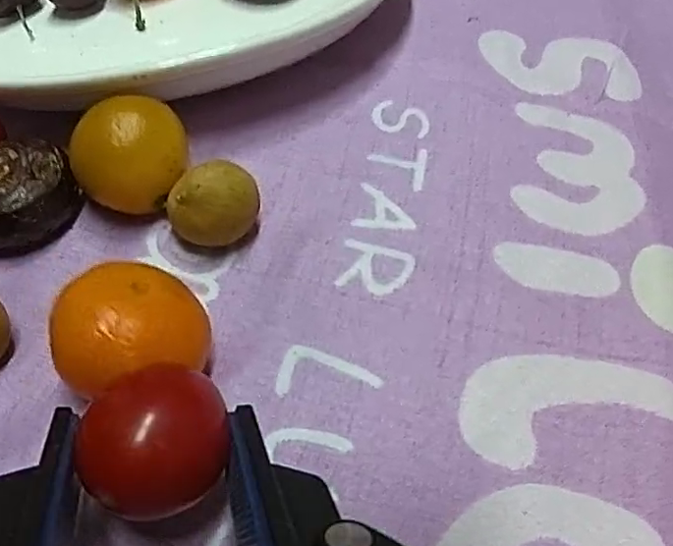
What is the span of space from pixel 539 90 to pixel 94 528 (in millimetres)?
211

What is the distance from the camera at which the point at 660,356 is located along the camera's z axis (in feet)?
0.504

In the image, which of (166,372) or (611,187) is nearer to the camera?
(166,372)

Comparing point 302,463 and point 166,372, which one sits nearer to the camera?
point 166,372

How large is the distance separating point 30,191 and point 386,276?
0.105m

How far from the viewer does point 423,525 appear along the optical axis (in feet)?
0.418

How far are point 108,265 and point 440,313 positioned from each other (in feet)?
0.285

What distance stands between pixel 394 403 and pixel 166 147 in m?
0.093

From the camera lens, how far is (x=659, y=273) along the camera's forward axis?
17.0cm

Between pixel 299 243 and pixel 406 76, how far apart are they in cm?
9.2

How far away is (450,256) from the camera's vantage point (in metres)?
0.173

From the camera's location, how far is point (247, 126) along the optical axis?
20.4 cm

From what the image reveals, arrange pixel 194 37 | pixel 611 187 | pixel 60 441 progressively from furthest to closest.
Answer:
pixel 194 37 > pixel 611 187 > pixel 60 441

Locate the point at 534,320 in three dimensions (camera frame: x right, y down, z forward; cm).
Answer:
(5.6, 1.3, 16.1)

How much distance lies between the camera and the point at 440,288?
0.166 metres

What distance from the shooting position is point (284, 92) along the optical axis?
0.216 meters

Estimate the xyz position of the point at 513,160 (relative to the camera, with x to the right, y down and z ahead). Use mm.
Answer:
(62, -37, 197)

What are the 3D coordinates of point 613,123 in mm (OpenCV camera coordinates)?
(110, -55, 211)

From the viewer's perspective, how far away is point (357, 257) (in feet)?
0.563

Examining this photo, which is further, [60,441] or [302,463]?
[302,463]

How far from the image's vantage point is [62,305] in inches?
5.01

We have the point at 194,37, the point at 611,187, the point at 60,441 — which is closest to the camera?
the point at 60,441

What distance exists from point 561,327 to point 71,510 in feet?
0.426
